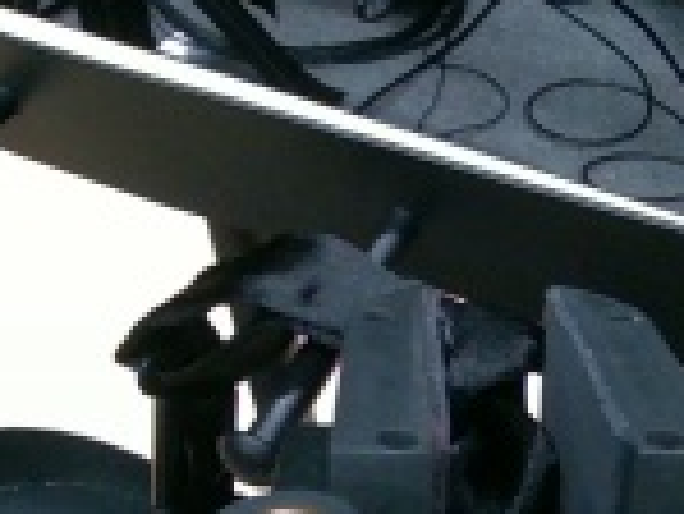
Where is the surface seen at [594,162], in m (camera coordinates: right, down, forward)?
(0.361, -0.132, 1.417)

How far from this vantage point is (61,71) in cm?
14.5

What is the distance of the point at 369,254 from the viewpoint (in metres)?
0.12

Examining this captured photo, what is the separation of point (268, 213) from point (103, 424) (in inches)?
8.95

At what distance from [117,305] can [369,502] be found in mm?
321

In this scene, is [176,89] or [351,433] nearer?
[351,433]

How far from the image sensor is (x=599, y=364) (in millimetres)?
86

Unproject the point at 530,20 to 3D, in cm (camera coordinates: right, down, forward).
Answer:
(31.6, -39.1, 168.3)

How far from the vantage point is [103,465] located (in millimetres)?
309

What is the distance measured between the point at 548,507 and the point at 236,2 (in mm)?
1417

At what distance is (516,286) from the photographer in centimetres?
11.7

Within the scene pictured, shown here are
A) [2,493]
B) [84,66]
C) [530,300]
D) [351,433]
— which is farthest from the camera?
[2,493]

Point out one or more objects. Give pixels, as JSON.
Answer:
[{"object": "peg", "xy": [309, 378]}, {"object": "black strap", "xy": [263, 296]}]

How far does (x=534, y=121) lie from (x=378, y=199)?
4.632ft

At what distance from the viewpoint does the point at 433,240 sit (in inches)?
4.69

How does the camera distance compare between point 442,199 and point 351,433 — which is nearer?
point 351,433

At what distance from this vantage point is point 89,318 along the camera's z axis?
381 mm

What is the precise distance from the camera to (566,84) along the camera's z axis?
1551 mm
